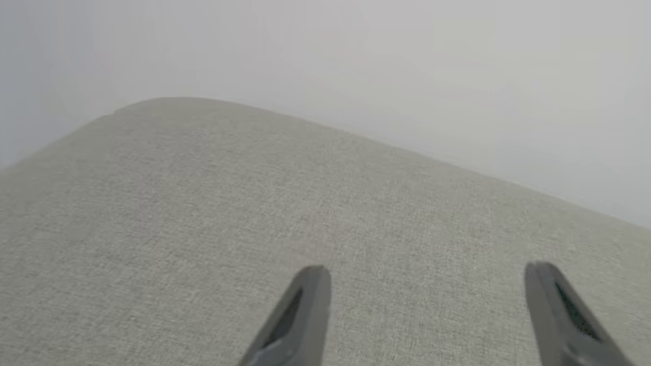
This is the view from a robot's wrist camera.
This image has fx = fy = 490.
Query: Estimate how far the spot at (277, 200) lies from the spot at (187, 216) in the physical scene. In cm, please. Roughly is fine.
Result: Just about 6 cm.
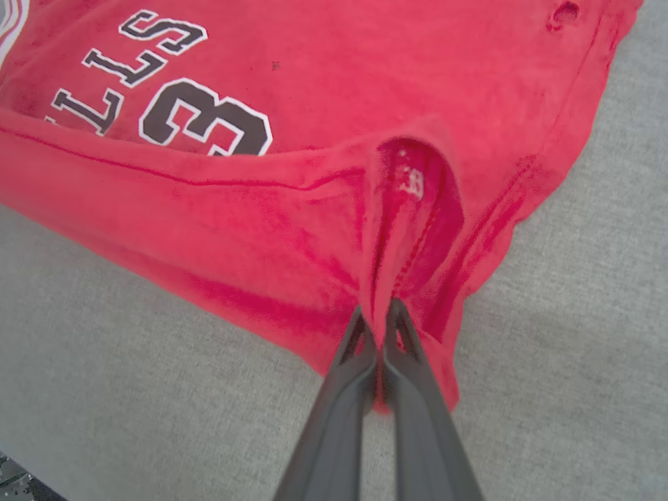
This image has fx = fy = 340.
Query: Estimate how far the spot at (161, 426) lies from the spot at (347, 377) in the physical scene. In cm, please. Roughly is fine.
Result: Just about 16 cm.
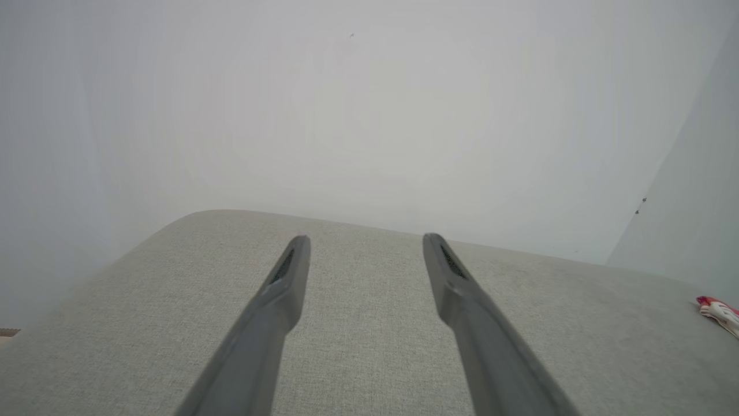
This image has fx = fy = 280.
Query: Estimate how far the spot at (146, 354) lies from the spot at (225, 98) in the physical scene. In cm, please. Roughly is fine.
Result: Just about 52 cm.
